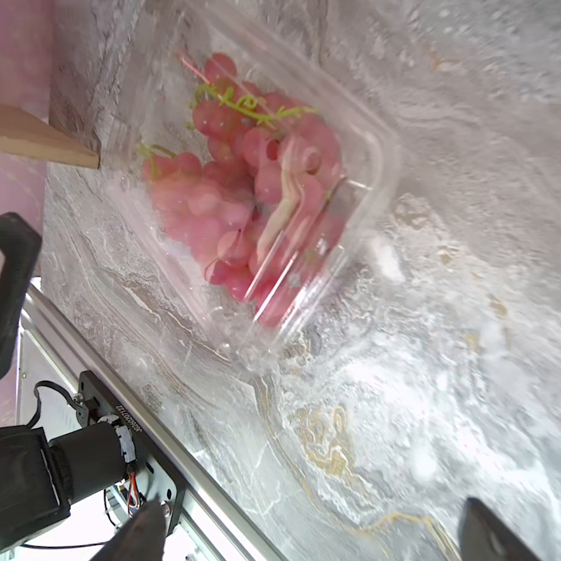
Q: how far from the container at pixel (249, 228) are the gripper tips right now
A: My estimate: 14.9 centimetres.
